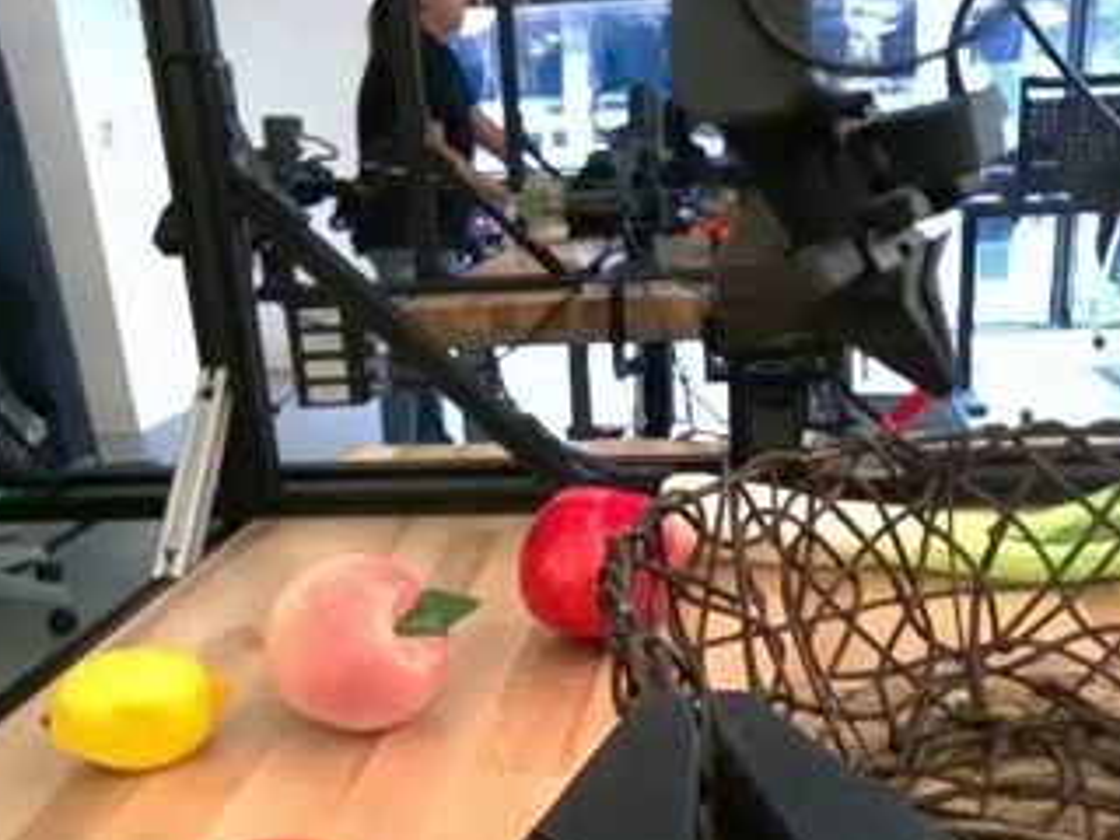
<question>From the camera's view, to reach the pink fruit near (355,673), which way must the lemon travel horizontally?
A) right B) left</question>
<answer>A</answer>
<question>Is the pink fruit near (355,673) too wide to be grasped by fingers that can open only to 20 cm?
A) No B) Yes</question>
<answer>A</answer>
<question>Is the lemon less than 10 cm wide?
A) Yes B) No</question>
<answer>A</answer>
